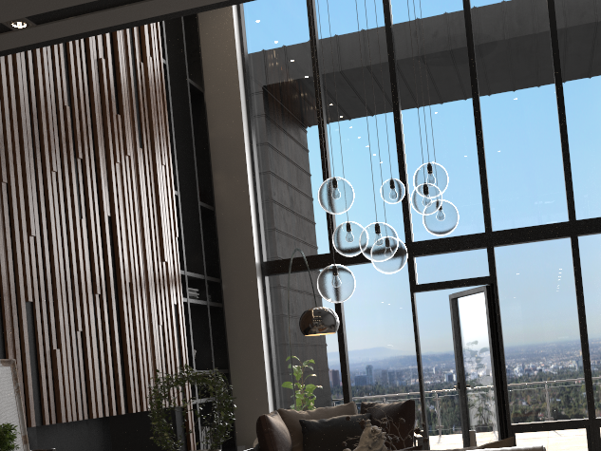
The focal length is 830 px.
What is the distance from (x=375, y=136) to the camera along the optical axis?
9476 mm

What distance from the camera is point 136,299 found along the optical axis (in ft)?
23.1

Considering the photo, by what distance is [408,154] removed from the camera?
368 inches

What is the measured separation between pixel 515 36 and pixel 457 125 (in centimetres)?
109

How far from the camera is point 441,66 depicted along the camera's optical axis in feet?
30.8

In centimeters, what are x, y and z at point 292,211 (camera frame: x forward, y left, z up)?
(963, 9, 15)

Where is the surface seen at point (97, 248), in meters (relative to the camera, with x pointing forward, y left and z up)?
(6.61, 1.59, -0.19)

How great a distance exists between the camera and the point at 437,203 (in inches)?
196

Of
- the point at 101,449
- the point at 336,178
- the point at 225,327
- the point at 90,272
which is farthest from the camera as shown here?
the point at 225,327

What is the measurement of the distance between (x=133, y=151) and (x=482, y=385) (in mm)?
4469

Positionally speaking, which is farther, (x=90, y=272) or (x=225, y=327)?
(x=225, y=327)

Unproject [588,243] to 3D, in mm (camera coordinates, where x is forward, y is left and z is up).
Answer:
(8644, -2990, -187)

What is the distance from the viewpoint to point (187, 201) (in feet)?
30.2

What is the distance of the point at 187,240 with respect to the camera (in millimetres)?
9128

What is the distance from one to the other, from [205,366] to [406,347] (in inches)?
86.9

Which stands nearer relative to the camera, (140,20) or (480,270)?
(140,20)

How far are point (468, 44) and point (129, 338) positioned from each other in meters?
4.89

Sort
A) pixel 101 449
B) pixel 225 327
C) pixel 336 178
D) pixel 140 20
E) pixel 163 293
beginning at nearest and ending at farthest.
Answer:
pixel 140 20
pixel 336 178
pixel 101 449
pixel 163 293
pixel 225 327

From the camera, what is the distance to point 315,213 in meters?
9.55

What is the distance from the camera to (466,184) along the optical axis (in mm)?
9104

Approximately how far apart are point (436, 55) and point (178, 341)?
4245 millimetres

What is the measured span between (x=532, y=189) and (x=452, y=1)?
7.35 ft

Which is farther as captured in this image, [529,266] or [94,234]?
[529,266]
